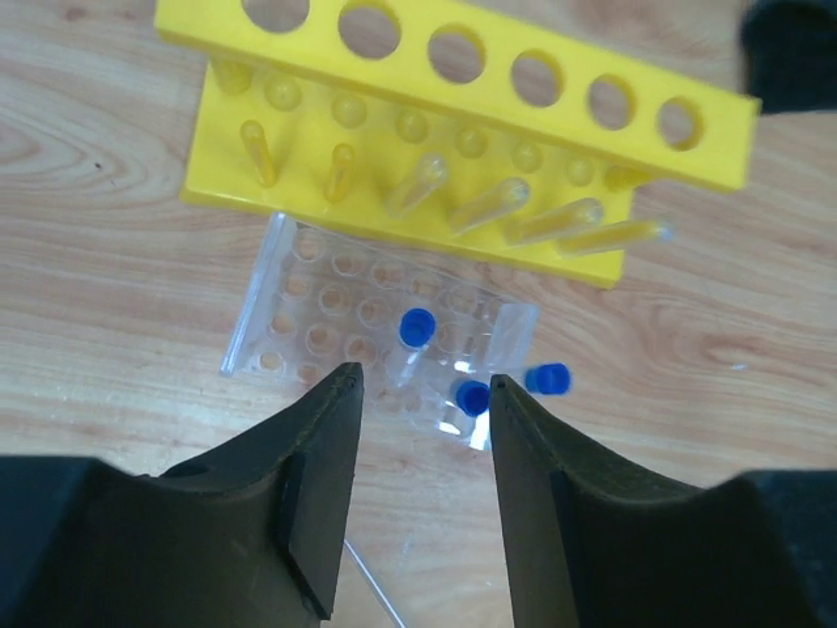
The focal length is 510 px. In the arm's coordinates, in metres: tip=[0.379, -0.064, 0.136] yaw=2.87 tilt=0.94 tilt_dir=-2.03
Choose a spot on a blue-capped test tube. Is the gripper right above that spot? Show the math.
Blue-capped test tube: at (416, 327)
Going straight down, the gripper lands at: (371, 364)
Error right in the image ~ 0.007 m
Error up in the image ~ 0.017 m
Image right, in the arm's axes = (cos(yaw), sin(yaw)) = (cos(2.87), sin(2.87)) = (-0.963, 0.268)
Image up, in the arm's axes = (-sin(yaw), cos(yaw)) = (-0.268, -0.963)
Move = error right * image right + error up * image up = 0.007 * (-0.963, 0.268) + 0.017 * (-0.268, -0.963) = (-0.011, -0.014) m
Goal = tip + move = (0.379, -0.064) + (-0.011, -0.014) = (0.368, -0.078) m
Distance to move = sqrt((-0.011)**2 + (-0.014)**2) = 0.018 m
Lined up (within 0.02 m)? 0.018 < 0.02, so yes
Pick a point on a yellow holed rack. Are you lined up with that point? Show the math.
Yellow holed rack: at (379, 149)
Going straight down, the gripper lands at: (371, 364)
Error right in the image ~ -0.001 m
Error up in the image ~ 0.107 m
Image right, in the arm's axes = (cos(yaw), sin(yaw)) = (cos(2.87), sin(2.87)) = (-0.963, 0.268)
Image up, in the arm's axes = (-sin(yaw), cos(yaw)) = (-0.268, -0.963)
Move = error right * image right + error up * image up = -0.001 * (-0.963, 0.268) + 0.107 * (-0.268, -0.963) = (-0.028, -0.103) m
Goal = tip + move = (0.379, -0.064) + (-0.028, -0.103) = (0.351, -0.167) m
Distance to move = sqrt((-0.028)**2 + (-0.103)**2) = 0.107 m
Lined up (within 0.02 m)? 0.107 >= 0.02, so no
